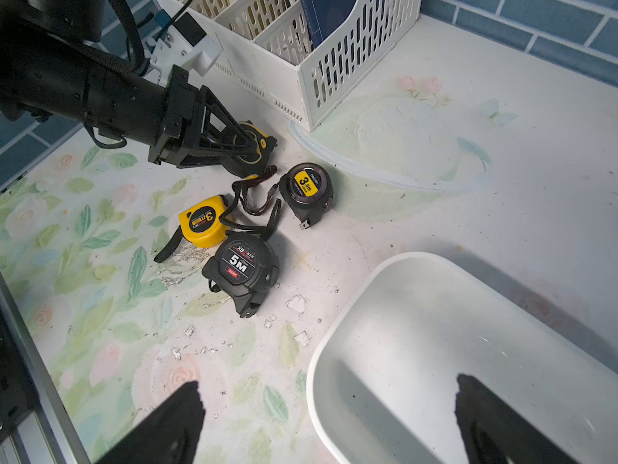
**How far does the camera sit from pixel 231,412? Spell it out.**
Two hundred sixty-three millimetres

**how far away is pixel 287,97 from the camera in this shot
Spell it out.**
Three hundred fifty-nine millimetres

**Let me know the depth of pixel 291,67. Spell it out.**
Three hundred three millimetres

